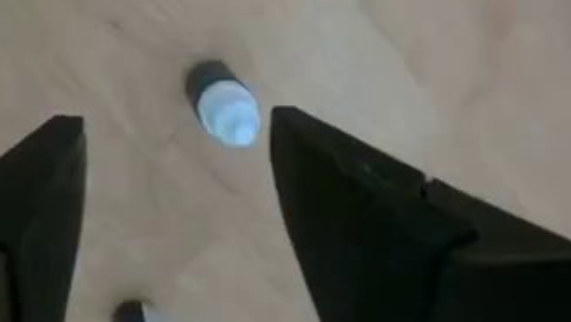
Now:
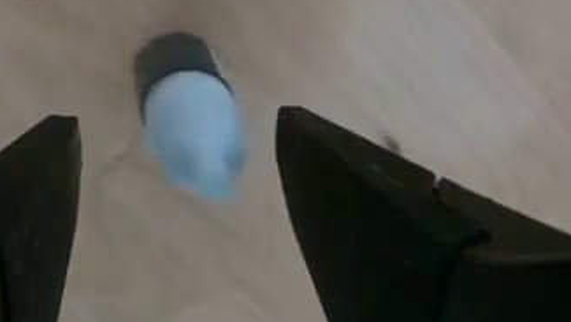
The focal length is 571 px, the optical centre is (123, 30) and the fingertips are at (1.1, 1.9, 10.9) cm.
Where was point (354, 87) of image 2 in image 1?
[322, 96]
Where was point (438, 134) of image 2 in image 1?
[375, 129]
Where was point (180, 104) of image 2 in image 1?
[218, 99]
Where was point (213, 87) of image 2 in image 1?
[238, 90]
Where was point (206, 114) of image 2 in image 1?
[235, 105]
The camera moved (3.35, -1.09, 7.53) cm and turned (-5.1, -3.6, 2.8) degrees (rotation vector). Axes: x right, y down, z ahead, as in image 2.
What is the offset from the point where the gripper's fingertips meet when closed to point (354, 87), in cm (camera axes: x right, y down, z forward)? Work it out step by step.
Same point in image 1: (322, 96)
Lens distortion: small
With the camera's turn undone = (322, 96) rotated by (5.1, 3.6, -2.8) degrees = (364, 35)
Parallax in y = 35 - 87 = -52 px
Pixels from centre = 35 - 30 = 5 px
Depth = (focal length · move down - pixels from centre · move ahead) / parallax = (571 · (-1.09) - 5 · 7.53) / (-52) = (-622.39 - 37.65) / (-52) = -660.04 / (-52) = 12.7 cm
Right of the camera = (x - centre x) · depth / focal length = (354 - 123) · 12.7 / 571 = 5.1 cm
Down from the camera = (y - centre y) · depth / focal length = (87 - 30) · 12.7 / 571 = 1.3 cm
From the fingertips = (right, down, depth) - fingertips = (5.1, 1.3, 12.7) - (1.1, 1.9, 10.9) = (4.0, -0.6, 1.8) cm
Between the fingers? no
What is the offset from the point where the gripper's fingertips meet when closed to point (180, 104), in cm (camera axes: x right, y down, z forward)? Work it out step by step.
Same point in image 1: (218, 99)
Lens distortion: small
With the camera's turn undone = (218, 99) rotated by (5.1, 3.6, -2.8) degrees = (257, 43)
Parallax in x = 257 - 180 = 77 px
Pixels from centre = 257 - 123 = 134 px
Depth = (focal length · move right - pixels from centre · move ahead) / parallax = (571 · 3.35 - 134 · 7.53) / 77 = (1912.85 - 1009.02) / 77 = 903.83 / 77 = 11.7 cm
Right of the camera = (x - centre x) · depth / focal length = (180 - 123) · 11.7 / 571 = 1.2 cm
Down from the camera = (y - centre y) · depth / focal length = (104 - 30) · 11.7 / 571 = 1.5 cm
From the fingertips = (right, down, depth) - fingertips = (1.2, 1.5, 11.7) - (1.1, 1.9, 10.9) = (0.1, -0.4, 0.8) cm
Between the fingers? maybe
